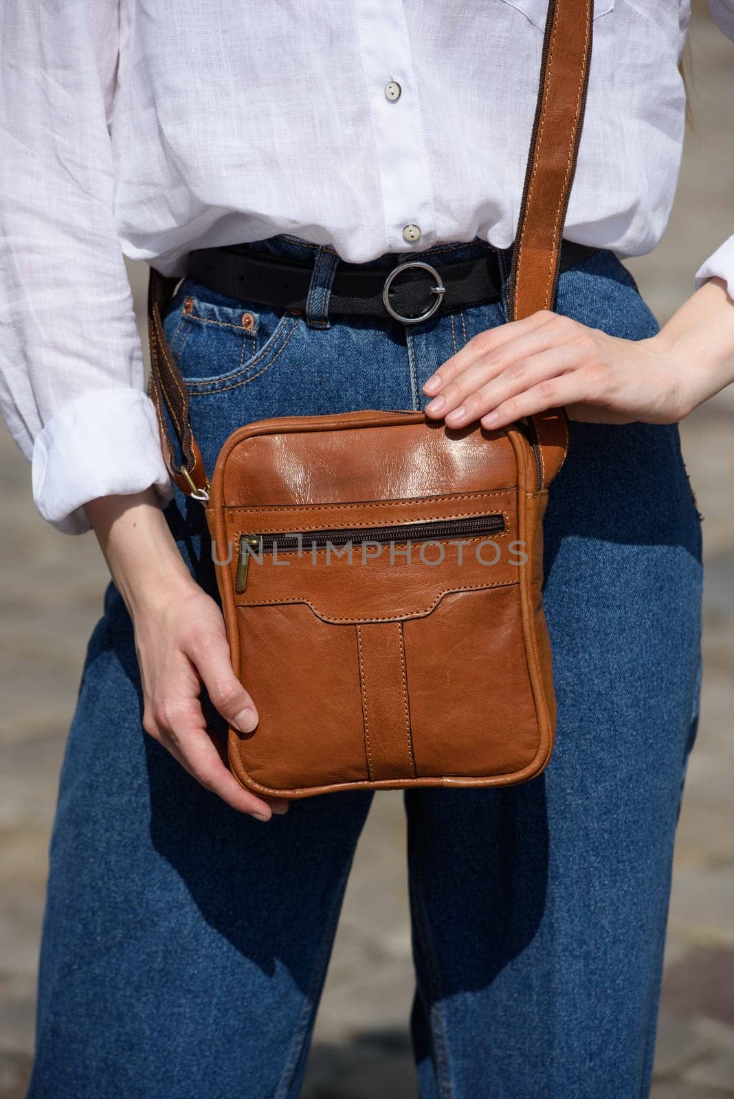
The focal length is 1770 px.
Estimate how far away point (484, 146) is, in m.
1.111
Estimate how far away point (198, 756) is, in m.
1.098
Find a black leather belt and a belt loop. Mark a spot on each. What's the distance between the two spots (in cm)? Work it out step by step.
Black leather belt: at (361, 280), depth ~ 111.7 cm
Belt loop: at (321, 288), depth ~ 111.4 cm
Difference across the image ~ 2.6 cm
Depth difference = 111.7 - 111.4 = 0.3 cm
Straight-line distance = sqrt(difference across the image**2 + depth difference**2) = sqrt(2.6**2 + 0.3**2) = 2.6 cm
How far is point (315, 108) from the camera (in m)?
1.081
